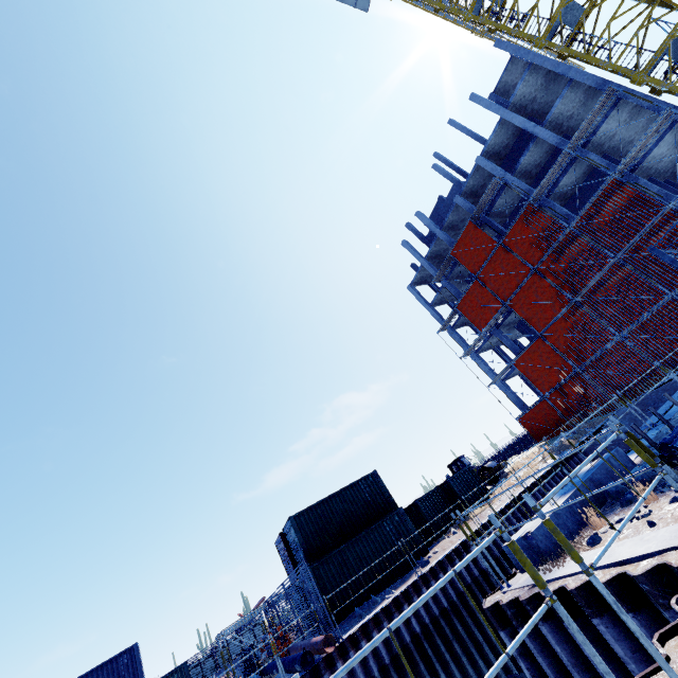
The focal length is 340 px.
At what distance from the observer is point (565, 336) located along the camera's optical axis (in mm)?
27891

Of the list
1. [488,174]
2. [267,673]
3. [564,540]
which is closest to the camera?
[564,540]

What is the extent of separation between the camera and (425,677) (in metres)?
11.4

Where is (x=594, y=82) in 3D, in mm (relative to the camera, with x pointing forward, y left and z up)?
(24547, -18525, 18602)

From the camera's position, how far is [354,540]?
17.1m

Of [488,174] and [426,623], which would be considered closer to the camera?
[426,623]

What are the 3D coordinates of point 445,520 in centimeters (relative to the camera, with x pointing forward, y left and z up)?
(2131, -669, -1142)

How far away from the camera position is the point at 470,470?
78.0 feet

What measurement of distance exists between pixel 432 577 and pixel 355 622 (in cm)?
351

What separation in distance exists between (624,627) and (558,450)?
2095 centimetres

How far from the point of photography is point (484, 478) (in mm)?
26516

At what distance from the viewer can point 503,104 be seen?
33625 mm

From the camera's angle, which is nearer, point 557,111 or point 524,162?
point 557,111

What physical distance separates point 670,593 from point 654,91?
20433 mm

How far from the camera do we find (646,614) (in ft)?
12.9

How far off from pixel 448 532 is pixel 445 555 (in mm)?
6726

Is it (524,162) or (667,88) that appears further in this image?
(524,162)

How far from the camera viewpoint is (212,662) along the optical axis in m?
25.2

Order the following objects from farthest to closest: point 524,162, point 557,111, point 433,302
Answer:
point 433,302, point 524,162, point 557,111

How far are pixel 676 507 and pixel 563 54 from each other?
22.0 m

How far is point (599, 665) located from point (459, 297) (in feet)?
125

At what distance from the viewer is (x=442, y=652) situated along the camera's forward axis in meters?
12.0

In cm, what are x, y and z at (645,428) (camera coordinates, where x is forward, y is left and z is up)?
(1653, -1496, -437)
